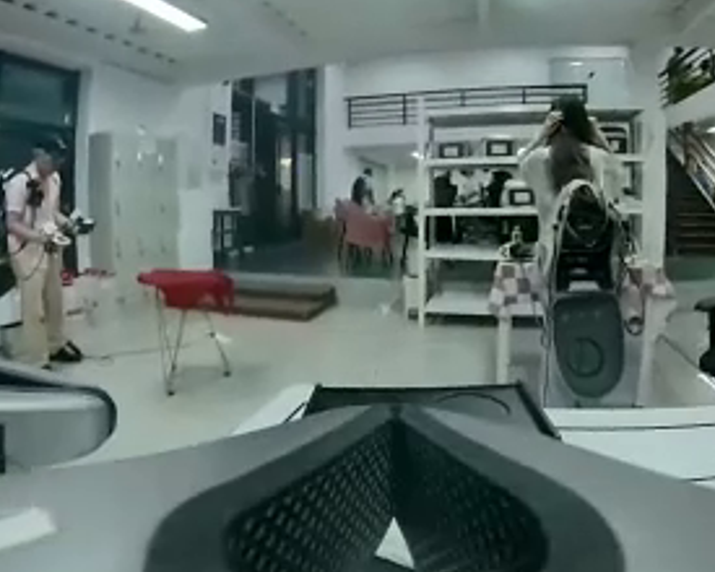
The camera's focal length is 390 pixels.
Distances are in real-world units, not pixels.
Measured point to point, pixel (261, 107) and pixel (170, 110) are 1.19 meters apart.
Measured point to point, pixel (315, 97) and pixel (508, 11) are 2.56 meters apart.
Measured point to point, pixel (534, 35) and pixel (81, 300) are 5.00 meters apart.
The z-distance from the camera to pixel (534, 35) is 3.00 meters.
The picture puts pixel (261, 107) at a depth of 4.85 meters.
In this image, the depth of pixel (705, 14) is roughly 2.00 meters.
Comparing pixel (170, 110) and pixel (81, 300), the smaller distance from the camera belongs to pixel (81, 300).
In this image, the depth of pixel (315, 97) is roughly 4.56 meters.
